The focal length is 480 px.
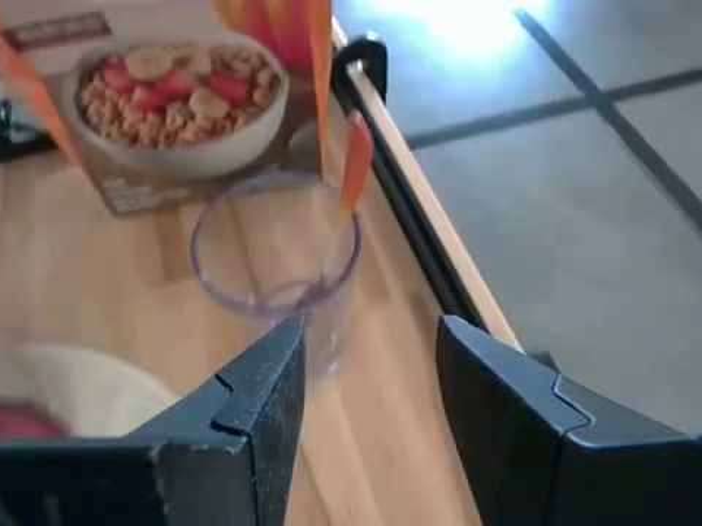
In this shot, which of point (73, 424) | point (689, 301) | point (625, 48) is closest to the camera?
point (73, 424)

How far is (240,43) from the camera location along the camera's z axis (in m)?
0.322

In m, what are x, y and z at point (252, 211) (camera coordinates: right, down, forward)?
(-0.093, -0.049, 0.438)

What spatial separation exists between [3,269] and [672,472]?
1.657ft

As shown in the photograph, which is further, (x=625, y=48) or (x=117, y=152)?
(x=625, y=48)

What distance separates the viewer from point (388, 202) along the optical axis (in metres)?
0.441

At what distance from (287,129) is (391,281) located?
15.4 cm

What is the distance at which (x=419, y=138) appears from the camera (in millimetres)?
1655

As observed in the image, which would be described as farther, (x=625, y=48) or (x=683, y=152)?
(x=625, y=48)

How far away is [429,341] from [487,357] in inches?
11.47

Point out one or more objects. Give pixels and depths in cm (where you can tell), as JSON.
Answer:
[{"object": "glass", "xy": [274, 256]}, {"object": "orange-handled spoon", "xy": [350, 154], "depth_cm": 21.5}]

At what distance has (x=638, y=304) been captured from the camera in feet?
4.286

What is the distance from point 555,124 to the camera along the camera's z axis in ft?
5.488

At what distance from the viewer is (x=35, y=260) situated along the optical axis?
41.8 centimetres

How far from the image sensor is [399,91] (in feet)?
5.835

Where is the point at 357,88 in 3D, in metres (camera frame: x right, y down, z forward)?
(0.007, -0.185, 0.495)

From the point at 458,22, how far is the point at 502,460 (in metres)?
2.226

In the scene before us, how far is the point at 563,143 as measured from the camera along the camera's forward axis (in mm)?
1626
